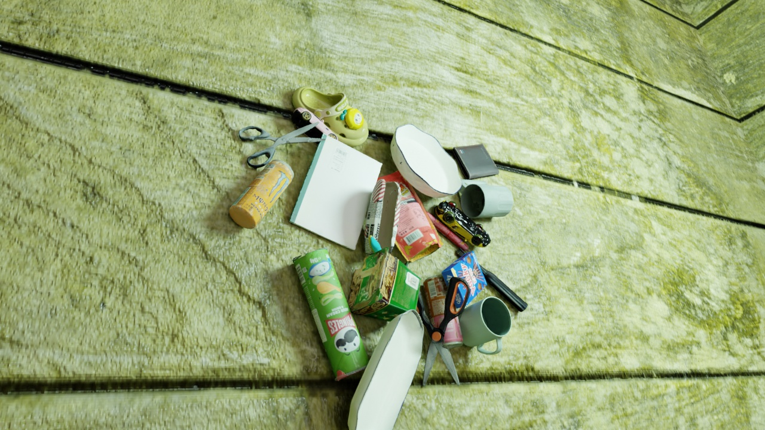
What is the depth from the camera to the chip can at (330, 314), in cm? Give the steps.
Opposite edges: (308, 252), (353, 374)
True size across the view: about 23.9 cm
Size in pixels = sqrt((353 - 308)^2 + (374 - 252)^2) = 130 px
Focal length: about 550 px
Depth = focal length * true size / size in pixels = 550 * 23.9 / 130 = 101.1 cm
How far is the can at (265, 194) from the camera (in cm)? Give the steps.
Opposite edges: (288, 164), (237, 224)
True size across the view: about 15.1 cm
Size in pixels = sqrt((288 - 237)^2 + (224 - 164)^2) = 79 px
Depth = focal length * true size / size in pixels = 550 * 15.1 / 79 = 105.1 cm
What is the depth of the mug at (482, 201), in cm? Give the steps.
Opposite edges: (458, 193), (513, 204)
True size across the view: about 13.9 cm
Size in pixels = sqrt((513 - 458)^2 + (204 - 193)^2) = 56 px
Depth = focal length * true size / size in pixels = 550 * 13.9 / 56 = 136.5 cm
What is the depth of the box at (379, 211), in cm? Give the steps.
Opposite edges: (381, 178), (370, 254)
True size across the view: about 15.8 cm
Size in pixels = sqrt((381 - 370)^2 + (254 - 178)^2) = 77 px
Depth = focal length * true size / size in pixels = 550 * 15.8 / 77 = 112.9 cm
